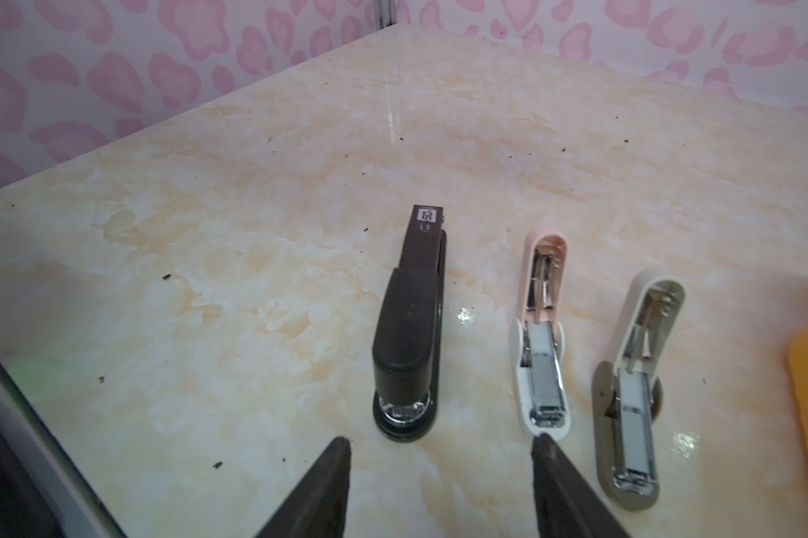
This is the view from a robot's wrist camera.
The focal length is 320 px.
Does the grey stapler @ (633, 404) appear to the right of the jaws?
Yes
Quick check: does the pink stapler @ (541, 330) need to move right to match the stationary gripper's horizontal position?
No
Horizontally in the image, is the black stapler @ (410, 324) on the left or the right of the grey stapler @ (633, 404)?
Left
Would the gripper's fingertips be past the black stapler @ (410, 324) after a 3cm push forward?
No
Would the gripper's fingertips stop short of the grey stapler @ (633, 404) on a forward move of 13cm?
No
